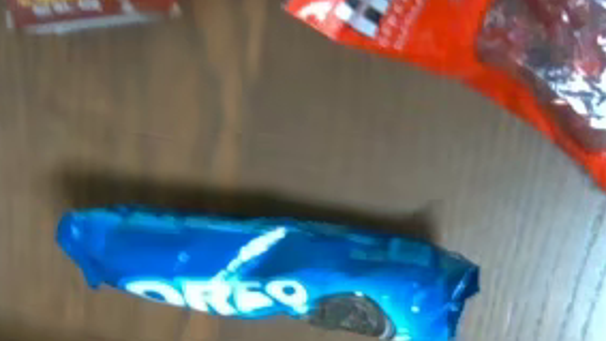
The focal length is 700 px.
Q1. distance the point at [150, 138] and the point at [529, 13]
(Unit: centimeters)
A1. About 17.6 cm.

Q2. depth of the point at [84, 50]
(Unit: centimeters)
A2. About 33.2 cm.

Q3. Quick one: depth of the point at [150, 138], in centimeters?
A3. About 33.3 cm.

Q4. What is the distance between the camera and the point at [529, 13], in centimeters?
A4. About 25.8 cm.

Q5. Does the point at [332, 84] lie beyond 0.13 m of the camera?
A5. Yes.

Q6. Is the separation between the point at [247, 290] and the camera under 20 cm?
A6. No.

